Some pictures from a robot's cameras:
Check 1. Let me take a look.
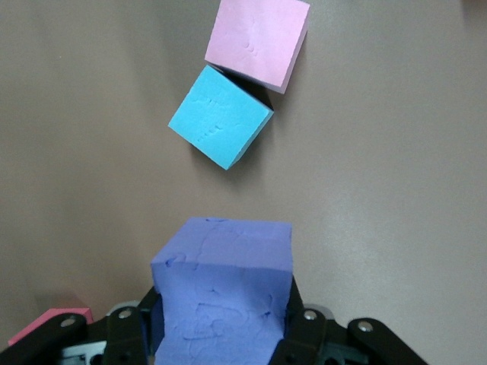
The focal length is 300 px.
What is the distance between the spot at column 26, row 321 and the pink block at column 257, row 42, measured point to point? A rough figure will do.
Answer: 452 mm
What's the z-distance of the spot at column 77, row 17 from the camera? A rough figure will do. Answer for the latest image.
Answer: I'd say 291 mm.
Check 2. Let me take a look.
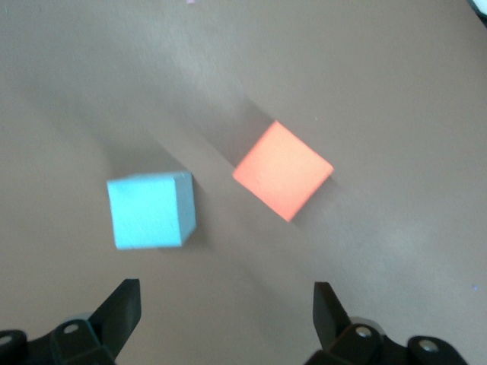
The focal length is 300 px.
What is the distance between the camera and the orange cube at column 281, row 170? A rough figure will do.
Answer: It's roughly 245 mm from the lens.
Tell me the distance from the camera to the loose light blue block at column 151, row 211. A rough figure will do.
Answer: 253 mm from the camera.
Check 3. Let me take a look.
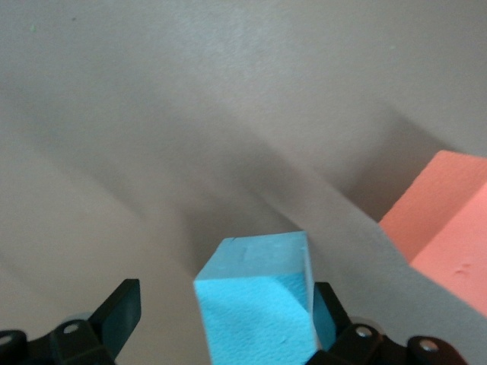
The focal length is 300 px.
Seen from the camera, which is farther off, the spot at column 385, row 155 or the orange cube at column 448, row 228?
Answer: It would be the spot at column 385, row 155.
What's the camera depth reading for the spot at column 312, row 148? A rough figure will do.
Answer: The camera is 190 mm from the spot at column 312, row 148.
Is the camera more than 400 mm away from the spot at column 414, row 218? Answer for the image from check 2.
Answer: no
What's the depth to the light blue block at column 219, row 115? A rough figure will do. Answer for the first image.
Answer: 232 mm from the camera.
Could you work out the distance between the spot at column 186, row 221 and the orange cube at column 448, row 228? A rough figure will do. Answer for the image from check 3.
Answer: Around 159 mm.
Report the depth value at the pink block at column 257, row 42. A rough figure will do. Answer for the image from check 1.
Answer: It's roughly 215 mm from the lens.
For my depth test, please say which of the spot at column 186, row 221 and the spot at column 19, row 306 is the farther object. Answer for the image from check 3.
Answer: My answer is the spot at column 19, row 306.
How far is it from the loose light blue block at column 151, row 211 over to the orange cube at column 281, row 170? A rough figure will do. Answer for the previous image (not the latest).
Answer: Roughly 117 mm in a straight line.
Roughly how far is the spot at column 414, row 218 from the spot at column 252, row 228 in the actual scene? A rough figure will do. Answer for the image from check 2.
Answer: Just about 173 mm.
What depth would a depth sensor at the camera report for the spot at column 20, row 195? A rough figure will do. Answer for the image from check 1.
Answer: Roughly 348 mm.
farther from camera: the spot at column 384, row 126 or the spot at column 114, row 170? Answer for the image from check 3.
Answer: The spot at column 114, row 170, it's more distant.
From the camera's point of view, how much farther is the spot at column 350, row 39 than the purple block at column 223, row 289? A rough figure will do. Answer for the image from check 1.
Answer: That's about 136 mm.
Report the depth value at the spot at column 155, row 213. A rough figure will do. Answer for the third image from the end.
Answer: It's roughly 326 mm from the lens.
